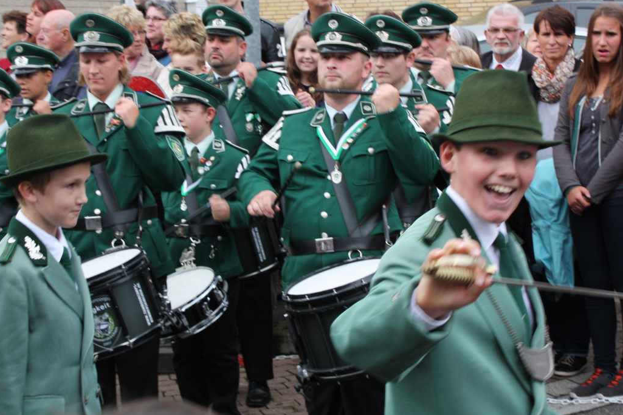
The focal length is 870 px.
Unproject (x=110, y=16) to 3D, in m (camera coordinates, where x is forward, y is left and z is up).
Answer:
(7.73, 1.78, 1.70)

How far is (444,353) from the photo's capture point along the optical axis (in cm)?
210

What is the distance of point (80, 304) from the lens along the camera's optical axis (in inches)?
134

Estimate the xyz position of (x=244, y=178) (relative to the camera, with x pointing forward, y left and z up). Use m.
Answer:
(4.67, 0.36, 0.15)

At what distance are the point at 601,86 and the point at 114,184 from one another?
128 inches

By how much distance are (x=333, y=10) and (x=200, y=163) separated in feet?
10.3

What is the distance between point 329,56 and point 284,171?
657 mm

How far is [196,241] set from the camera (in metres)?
5.46

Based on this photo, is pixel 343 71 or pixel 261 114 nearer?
pixel 343 71

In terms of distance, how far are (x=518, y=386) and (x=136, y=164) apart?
10.2 ft

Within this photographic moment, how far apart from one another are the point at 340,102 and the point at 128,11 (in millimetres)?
3650

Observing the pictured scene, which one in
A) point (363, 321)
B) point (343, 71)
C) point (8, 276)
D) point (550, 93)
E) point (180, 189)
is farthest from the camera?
point (550, 93)

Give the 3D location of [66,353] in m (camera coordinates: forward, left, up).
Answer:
(3.28, 0.91, -0.54)

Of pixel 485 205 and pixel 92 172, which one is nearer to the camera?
pixel 485 205

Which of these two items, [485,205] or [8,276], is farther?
[8,276]

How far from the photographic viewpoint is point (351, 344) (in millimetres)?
1987

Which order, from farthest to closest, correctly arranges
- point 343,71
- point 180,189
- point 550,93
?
point 550,93
point 180,189
point 343,71

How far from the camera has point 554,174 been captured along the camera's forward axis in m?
6.13

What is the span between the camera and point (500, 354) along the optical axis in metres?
2.19

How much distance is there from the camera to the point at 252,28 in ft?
21.7

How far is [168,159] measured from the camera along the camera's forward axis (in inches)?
190

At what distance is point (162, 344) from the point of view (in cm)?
621

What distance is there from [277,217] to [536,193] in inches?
73.3
